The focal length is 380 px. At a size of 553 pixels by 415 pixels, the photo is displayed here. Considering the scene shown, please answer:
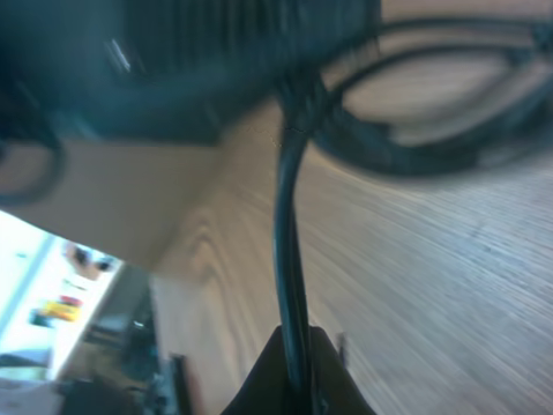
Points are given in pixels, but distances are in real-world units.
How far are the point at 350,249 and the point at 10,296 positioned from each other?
7.579 ft

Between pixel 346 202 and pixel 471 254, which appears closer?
pixel 471 254

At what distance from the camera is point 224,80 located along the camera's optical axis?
0.097 meters

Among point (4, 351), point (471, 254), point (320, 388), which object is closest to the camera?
point (320, 388)

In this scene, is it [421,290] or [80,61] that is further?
[421,290]

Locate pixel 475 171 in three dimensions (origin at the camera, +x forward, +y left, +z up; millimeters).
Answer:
(289, -160, 29)

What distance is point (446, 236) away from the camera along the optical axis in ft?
0.937

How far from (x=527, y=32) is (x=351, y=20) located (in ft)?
0.958

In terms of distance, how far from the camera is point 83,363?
229.7cm

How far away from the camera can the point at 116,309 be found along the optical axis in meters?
2.261

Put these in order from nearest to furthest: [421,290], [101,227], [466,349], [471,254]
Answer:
[466,349], [471,254], [421,290], [101,227]

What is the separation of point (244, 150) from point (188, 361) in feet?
1.352

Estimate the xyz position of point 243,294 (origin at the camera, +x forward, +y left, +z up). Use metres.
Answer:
(0.517, 0.045, -0.118)

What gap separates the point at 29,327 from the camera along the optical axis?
214.1 centimetres

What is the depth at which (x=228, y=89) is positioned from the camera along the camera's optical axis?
3.94 inches

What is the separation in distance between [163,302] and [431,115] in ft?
2.072

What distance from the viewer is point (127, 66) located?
0.316ft

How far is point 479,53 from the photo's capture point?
329mm

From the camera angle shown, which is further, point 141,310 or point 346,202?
point 141,310

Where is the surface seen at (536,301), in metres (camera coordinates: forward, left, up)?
(0.213, -0.156, -0.056)

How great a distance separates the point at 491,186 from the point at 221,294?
415 mm

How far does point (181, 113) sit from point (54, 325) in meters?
2.432

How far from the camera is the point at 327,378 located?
0.211 ft
